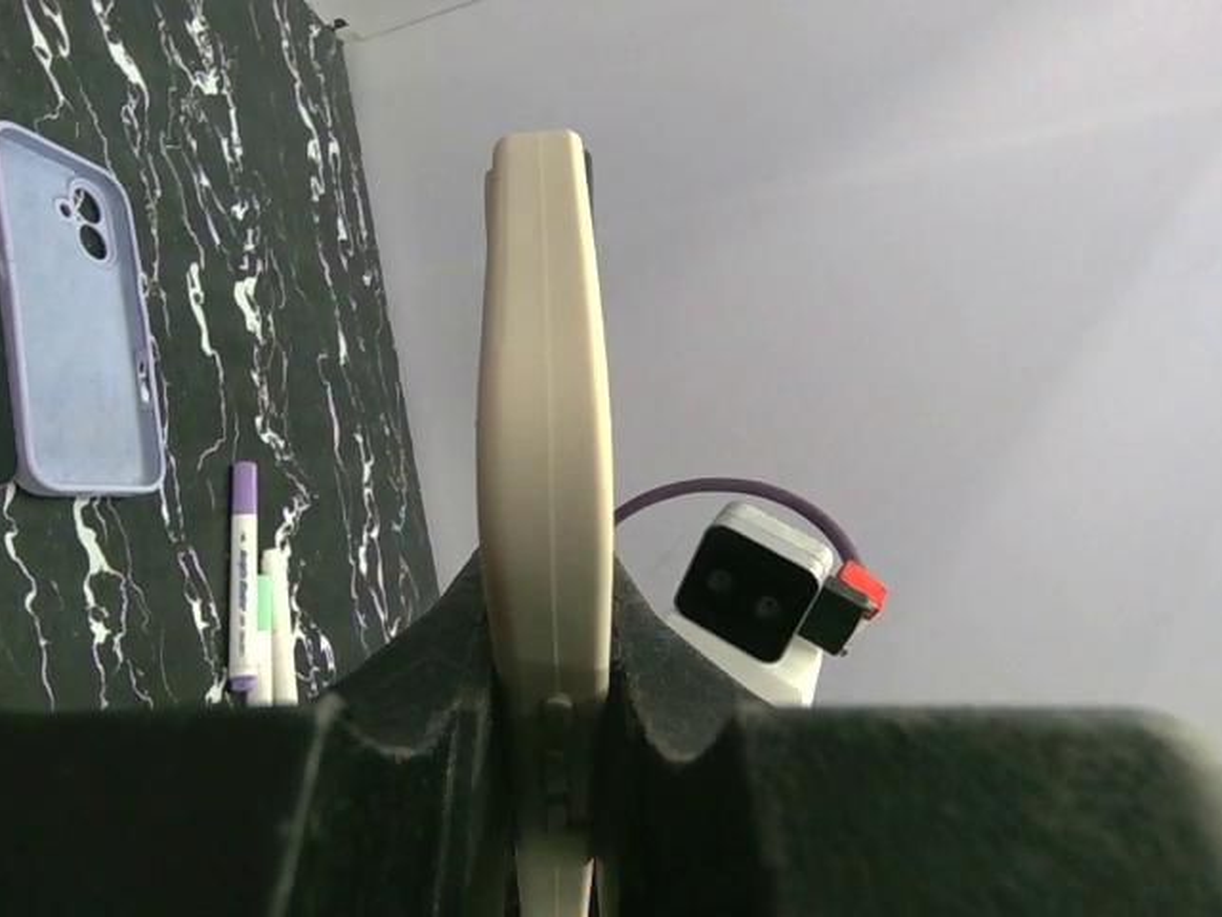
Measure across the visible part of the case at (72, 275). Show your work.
Actual size ≈ 15.2 cm
Edge pixels: (59, 145), (94, 493)
Apparent size = √((94 − 59)² + (493 − 145)²) = 350 px
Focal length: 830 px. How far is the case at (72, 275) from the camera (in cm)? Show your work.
Distance from the camera = focal length × actual size / apparent size = 830 × 15.2 / 350 = 36.0 cm
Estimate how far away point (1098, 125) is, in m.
0.658
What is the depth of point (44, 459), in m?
0.322
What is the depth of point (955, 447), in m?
0.688
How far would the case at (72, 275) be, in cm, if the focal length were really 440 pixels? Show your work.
Distance from the camera = focal length × actual size / apparent size = 440 × 15.2 / 350 = 19.1 cm
